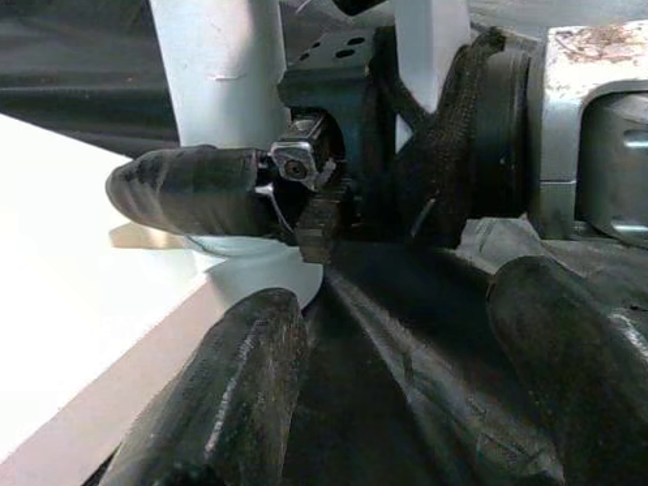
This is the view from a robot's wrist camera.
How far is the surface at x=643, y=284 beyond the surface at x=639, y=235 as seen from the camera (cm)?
7.4
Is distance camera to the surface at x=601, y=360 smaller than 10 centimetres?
Yep.
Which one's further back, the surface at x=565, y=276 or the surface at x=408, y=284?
surface at x=408, y=284
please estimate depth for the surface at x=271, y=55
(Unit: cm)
15.3
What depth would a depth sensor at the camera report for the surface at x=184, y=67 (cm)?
15.2
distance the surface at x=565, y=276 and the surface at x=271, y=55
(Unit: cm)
10.5
